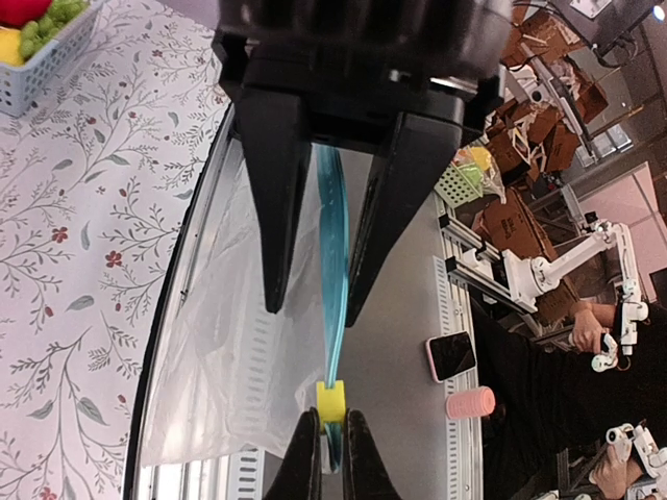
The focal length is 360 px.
**From where this photo was taken, how far away is the spot at column 38, row 225, in cm? A rough figure will do.**
The spot at column 38, row 225 lies at roughly 27 centimetres from the camera.

**What is the distance between the camera and the spot at column 161, row 78, in cm? A rough figure will do.**
Seen from the camera, the spot at column 161, row 78 lies at a depth of 44 centimetres.

**Tell me how far into the scene the spot at column 147, row 351 sits, measured from the camera. (in cm) A rough figure will do.**
The distance from the camera to the spot at column 147, row 351 is 30 centimetres.

**Distance between the spot at column 161, row 78 and the spot at column 293, row 65 please
(in cm) A rough figure will do.**
The 3D distance between the spot at column 161, row 78 and the spot at column 293, row 65 comes to 45 centimetres.

**what depth is the spot at column 421, row 278 at
(in cm) A rough figure will do.**
The range from the camera to the spot at column 421, row 278 is 63 centimetres.

